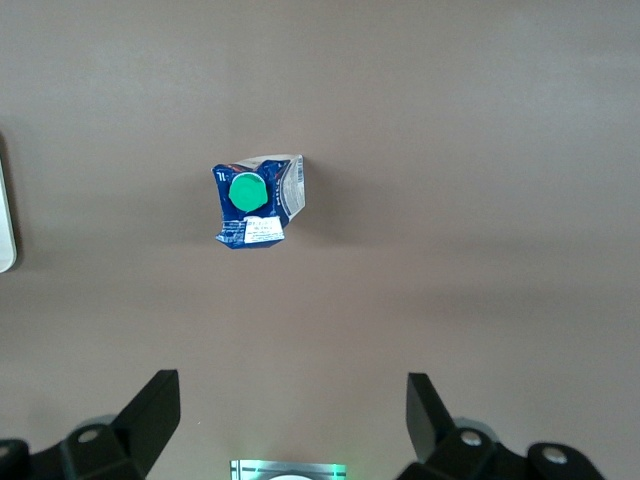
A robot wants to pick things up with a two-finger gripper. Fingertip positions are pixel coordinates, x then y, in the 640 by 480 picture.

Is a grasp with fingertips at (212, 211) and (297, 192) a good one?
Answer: Yes

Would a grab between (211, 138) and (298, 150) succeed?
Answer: No

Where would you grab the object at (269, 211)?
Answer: [[216, 205], [293, 201]]

